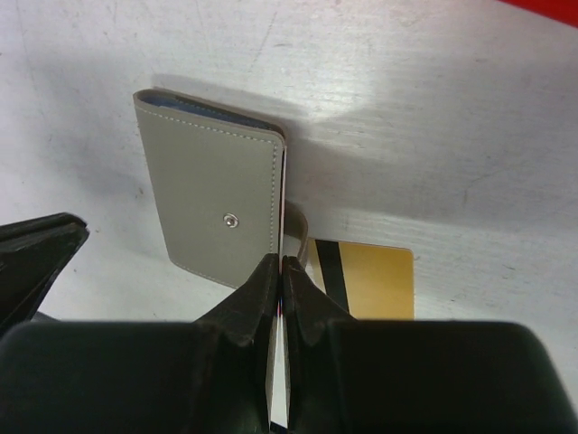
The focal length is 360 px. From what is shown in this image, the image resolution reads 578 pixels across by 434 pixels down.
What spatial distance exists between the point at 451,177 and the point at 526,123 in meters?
0.030

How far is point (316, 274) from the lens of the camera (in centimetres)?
20.0

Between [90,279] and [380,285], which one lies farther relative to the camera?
[90,279]

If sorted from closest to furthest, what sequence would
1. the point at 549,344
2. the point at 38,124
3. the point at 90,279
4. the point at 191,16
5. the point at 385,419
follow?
the point at 385,419 < the point at 191,16 < the point at 549,344 < the point at 38,124 < the point at 90,279

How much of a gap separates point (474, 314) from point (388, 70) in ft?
0.400

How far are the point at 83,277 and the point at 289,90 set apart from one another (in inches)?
12.16

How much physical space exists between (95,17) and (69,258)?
12.2cm

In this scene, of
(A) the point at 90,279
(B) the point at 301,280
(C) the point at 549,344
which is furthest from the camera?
(A) the point at 90,279

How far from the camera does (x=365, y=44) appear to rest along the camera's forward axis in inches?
4.75

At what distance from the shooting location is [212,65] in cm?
15.0

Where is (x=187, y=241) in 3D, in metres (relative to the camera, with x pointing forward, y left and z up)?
(0.203, 0.057, -0.015)

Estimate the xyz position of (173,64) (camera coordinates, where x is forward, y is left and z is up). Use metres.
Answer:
(0.158, 0.051, 0.067)

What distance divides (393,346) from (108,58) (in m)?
0.191

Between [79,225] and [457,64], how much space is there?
18.9 centimetres

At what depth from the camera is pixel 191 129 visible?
15.3 centimetres

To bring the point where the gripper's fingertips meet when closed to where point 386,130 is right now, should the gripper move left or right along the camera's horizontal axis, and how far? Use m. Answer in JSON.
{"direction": "right", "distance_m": 0.041}

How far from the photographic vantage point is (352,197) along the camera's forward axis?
0.160 m

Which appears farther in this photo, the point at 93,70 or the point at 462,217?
the point at 93,70

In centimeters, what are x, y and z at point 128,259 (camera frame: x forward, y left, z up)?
(28.6, 12.8, -3.5)

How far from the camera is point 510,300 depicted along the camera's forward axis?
0.157 metres

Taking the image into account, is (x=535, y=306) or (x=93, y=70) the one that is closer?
(x=535, y=306)

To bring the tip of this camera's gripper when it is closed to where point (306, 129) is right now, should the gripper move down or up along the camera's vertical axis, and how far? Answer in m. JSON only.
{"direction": "up", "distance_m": 0.055}

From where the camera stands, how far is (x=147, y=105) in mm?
155

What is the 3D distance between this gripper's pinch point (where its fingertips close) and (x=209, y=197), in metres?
0.051

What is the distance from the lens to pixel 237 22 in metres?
0.134

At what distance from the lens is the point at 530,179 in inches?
4.88

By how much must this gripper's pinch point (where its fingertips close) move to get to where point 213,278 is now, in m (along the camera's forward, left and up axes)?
(0.062, 0.041, -0.018)
